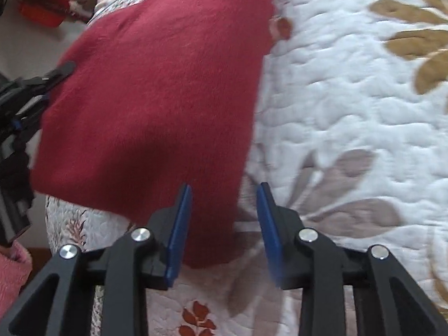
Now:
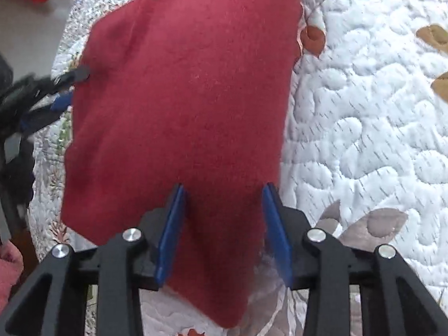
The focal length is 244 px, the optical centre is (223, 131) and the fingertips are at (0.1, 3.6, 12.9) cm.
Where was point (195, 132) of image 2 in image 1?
[177, 111]
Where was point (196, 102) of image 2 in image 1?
[178, 87]
